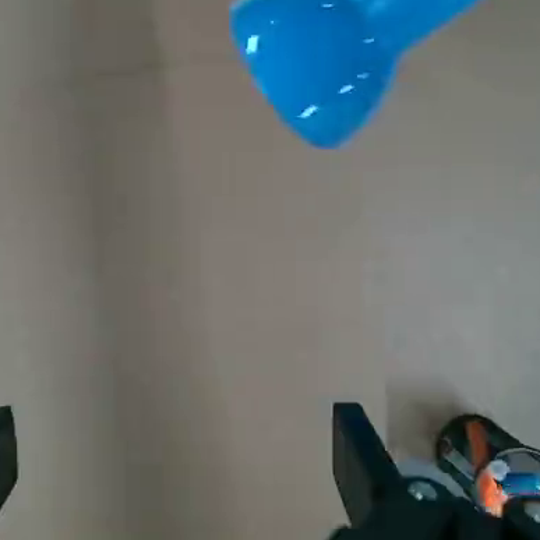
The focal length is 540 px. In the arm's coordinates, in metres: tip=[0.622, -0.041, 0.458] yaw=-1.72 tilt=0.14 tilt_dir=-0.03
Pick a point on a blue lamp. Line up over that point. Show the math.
Blue lamp: at (323, 41)
Where the gripper would land: (209, 277)
Offset right in the image: about 0.068 m
Offset up in the image: about 0.153 m
Image right, in the arm's axes = (cos(yaw), sin(yaw)) = (cos(-1.72), sin(-1.72)) = (-0.149, -0.989)
Image up, in the arm's axes = (-sin(yaw), cos(yaw)) = (0.989, -0.149)
Move = offset right * image right + offset up * image up = 0.068 * (-0.149, -0.989) + 0.153 * (0.989, -0.149) = (0.141, -0.090) m
Target = tip + move = (0.622, -0.041) + (0.141, -0.090) = (0.763, -0.131) m
Distance to move = sqrt(0.141^2 + (-0.090)^2) = 0.167 m
Lined up to begin with (within 0.02 m)? 0.167 >= 0.02, so no
